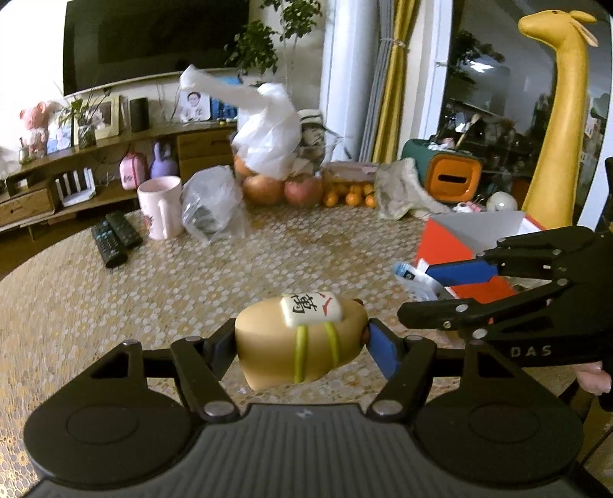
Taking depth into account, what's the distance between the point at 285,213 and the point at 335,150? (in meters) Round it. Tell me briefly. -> It's about 1.3m.
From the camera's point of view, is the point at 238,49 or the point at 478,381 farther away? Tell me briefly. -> Looks like the point at 238,49.
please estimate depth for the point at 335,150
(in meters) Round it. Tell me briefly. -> Approximately 1.7m.
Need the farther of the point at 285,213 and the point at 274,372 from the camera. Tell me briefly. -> The point at 285,213 lies farther out.
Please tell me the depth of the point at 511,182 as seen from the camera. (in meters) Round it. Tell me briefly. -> The point at 511,182 sits about 2.2m away.
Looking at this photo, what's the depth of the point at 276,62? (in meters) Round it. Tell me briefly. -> Close to 1.5m.
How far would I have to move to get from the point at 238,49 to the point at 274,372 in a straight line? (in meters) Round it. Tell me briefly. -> About 1.8m, straight-line.
